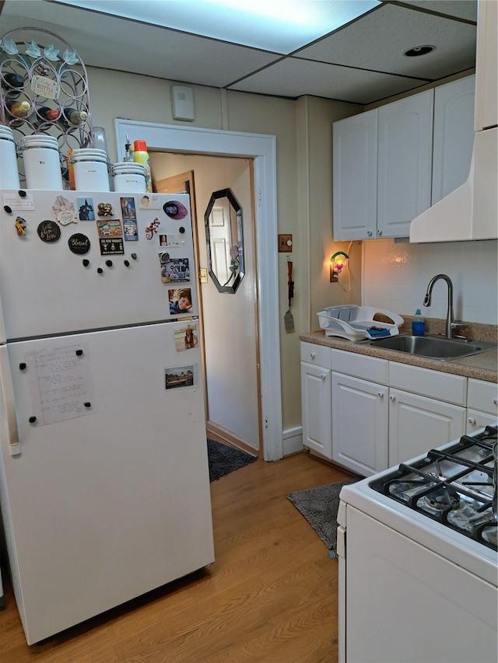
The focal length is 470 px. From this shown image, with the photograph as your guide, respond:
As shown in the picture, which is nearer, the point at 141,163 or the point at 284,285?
the point at 141,163

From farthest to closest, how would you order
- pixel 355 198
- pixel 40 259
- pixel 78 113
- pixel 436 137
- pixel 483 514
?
pixel 355 198, pixel 436 137, pixel 78 113, pixel 40 259, pixel 483 514

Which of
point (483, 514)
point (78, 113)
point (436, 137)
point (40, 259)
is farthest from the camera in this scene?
point (436, 137)

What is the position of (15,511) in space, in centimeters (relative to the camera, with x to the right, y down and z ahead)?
(-85, 66, 173)

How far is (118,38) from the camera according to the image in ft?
6.70

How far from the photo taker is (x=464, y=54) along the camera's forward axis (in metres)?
2.38

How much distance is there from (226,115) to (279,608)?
8.60 feet

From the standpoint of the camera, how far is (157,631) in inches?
76.5

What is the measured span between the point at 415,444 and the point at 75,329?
1815 mm

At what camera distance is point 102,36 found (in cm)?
202

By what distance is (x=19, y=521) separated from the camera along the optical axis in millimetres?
1737

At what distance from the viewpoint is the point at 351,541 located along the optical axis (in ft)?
3.82

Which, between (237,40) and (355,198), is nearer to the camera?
(237,40)

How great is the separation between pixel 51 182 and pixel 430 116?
6.53 ft

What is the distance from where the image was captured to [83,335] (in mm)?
1802

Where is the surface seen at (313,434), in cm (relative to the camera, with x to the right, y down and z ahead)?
(44, 71, 326)

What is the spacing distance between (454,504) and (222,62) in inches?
88.5

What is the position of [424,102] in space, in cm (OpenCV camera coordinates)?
(96, -125, 258)

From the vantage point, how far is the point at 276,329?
322 centimetres

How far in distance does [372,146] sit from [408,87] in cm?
42

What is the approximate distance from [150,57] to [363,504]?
7.19 feet

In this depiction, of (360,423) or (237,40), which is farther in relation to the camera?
(360,423)

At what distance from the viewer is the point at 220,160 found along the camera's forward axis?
3.42 meters
